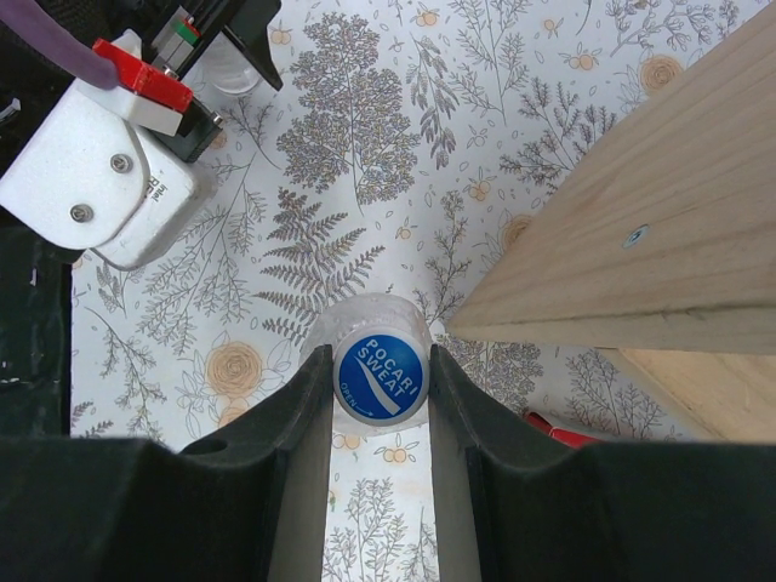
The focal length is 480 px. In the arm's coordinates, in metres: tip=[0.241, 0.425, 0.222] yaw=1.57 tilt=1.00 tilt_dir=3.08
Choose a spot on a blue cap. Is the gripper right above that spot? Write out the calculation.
Blue cap: pixel (381, 363)
Going straight down, the gripper lands at: (384, 357)
Error right in the image: about -0.002 m
Error up in the image: about -0.002 m
Image right, in the arm's axes = (cos(yaw), sin(yaw)) = (cos(1.57), sin(1.57)) = (0.001, 1.000)
Image up, in the arm's axes = (-sin(yaw), cos(yaw)) = (-1.000, 0.001)
Move = error right * image right + error up * image up = -0.002 * (0.001, 1.000) + (-0.002) * (-1.000, 0.001) = (0.002, -0.002) m
Goal = tip + move = (0.241, 0.425) + (0.002, -0.002) = (0.243, 0.423) m
Length of the move = sqrt(0.002^2 + (-0.002)^2) = 0.003 m
Lined up (within 0.02 m)? 0.003 < 0.02, so yes
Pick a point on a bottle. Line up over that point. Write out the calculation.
Bottle: pixel (378, 334)
Going straight down, the gripper lands at: (384, 357)
Error right in the image: about -0.003 m
Error up in the image: about 0.006 m
Image right, in the arm's axes = (cos(yaw), sin(yaw)) = (cos(1.57), sin(1.57)) = (0.001, 1.000)
Image up, in the arm's axes = (-sin(yaw), cos(yaw)) = (-1.000, 0.001)
Move = error right * image right + error up * image up = -0.003 * (0.001, 1.000) + 0.006 * (-1.000, 0.001) = (-0.006, -0.003) m
Goal = tip + move = (0.241, 0.425) + (-0.006, -0.003) = (0.235, 0.422) m
Length of the move = sqrt((-0.006)^2 + (-0.003)^2) = 0.007 m
Lined up before the move (within 0.02 m)? 0.007 < 0.02, so yes
